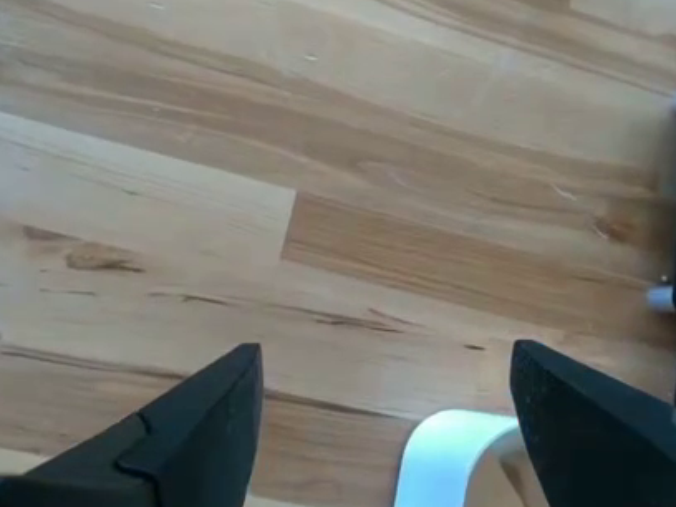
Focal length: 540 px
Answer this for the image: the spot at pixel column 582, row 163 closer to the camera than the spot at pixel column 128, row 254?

no

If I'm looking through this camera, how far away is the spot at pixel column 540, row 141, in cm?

around 27.0 centimeters

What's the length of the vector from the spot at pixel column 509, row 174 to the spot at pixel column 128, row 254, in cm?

around 18.2 centimeters

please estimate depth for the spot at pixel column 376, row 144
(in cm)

around 25.6 centimeters

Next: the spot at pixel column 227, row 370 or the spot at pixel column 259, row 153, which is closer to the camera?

the spot at pixel column 227, row 370

